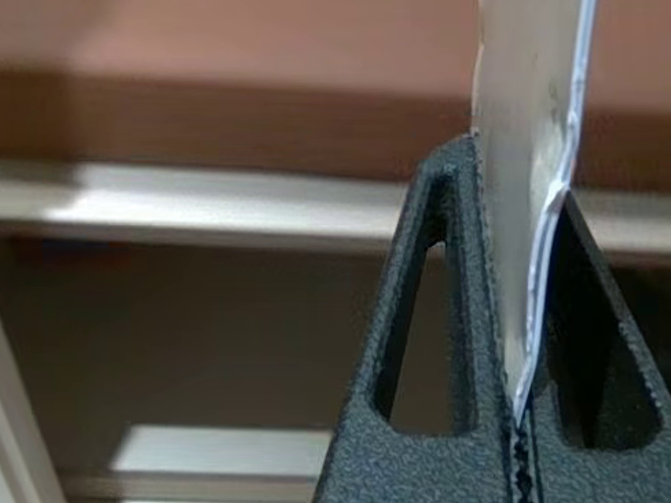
[request] depth from camera for point 200,259
(in cm) Number only.
[reply] 108.8
[request] Point 255,474 and point 173,11: which is further from the camera?
[reply] point 255,474
[request] What is the Euclidean distance between point 173,11 and point 253,463? (in cm) Number only.
[reply] 48.0
[request] Kindly provide the distance between point 293,304 and point 94,245. (in cm) Number only.
[reply] 25.0
[request] Depth to point 293,304, please. (in cm) Number only.
[reply] 105.2
[request] Depth comparison between point 330,275 and point 253,463: which is farther?
[reply] point 330,275
[request] From this vantage point, how far off is point 94,245? (in cm) Number only.
[reply] 107.9
[request] What is the direct line distance between point 200,259 and point 255,474? (in cm) Number only.
[reply] 28.8
